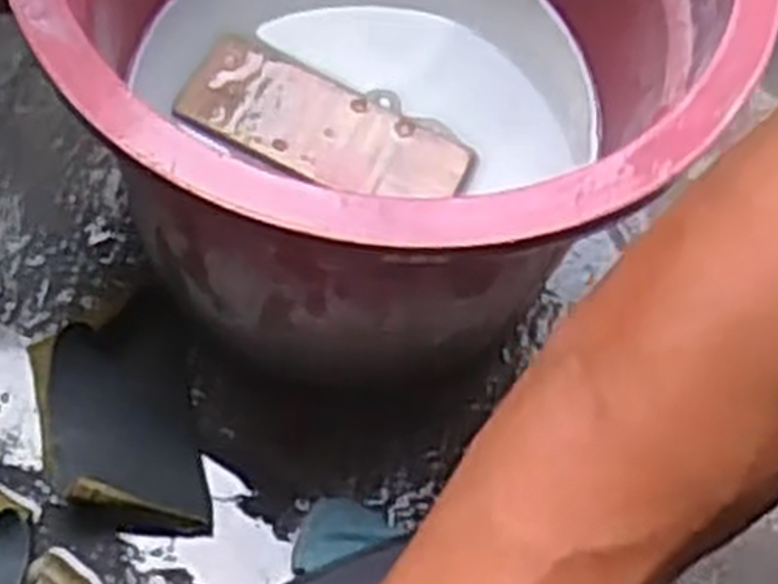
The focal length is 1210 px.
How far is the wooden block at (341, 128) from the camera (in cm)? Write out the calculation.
Edge pixels: (192, 73), (461, 188)
True size ≈ 13.3 cm
Size in pixels = sqrt((461 - 192)^2 + (188 - 73)^2) = 293 px
Distance = focal length * true size / size in pixels = 1210 * 13.3 / 293 = 54.9 cm
